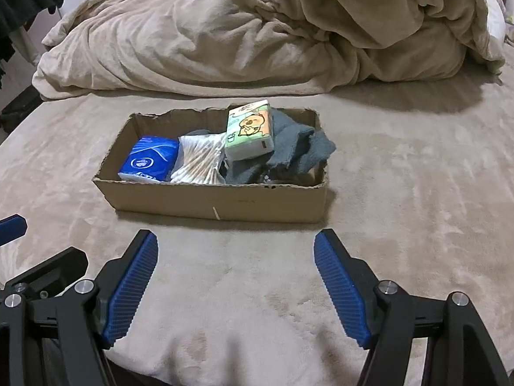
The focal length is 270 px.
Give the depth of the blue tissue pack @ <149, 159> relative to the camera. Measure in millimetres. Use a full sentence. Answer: In this image, the depth of the blue tissue pack @ <149, 159> is roughly 299 millimetres.
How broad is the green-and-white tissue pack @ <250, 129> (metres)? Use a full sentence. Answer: The breadth of the green-and-white tissue pack @ <250, 129> is about 0.045 metres.
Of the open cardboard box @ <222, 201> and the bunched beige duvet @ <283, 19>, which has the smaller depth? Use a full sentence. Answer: Checking the open cardboard box @ <222, 201> against the bunched beige duvet @ <283, 19>, the one with less depth is the open cardboard box.
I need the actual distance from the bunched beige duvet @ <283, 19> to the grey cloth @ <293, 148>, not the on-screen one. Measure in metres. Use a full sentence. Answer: The actual distance between the bunched beige duvet @ <283, 19> and the grey cloth @ <293, 148> is close to 0.316 metres.
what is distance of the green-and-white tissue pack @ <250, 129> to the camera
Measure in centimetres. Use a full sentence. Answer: The green-and-white tissue pack @ <250, 129> is at a depth of 25.6 centimetres.
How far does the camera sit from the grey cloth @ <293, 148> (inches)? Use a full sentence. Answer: The distance from the camera to the grey cloth @ <293, 148> is 9.5 inches.
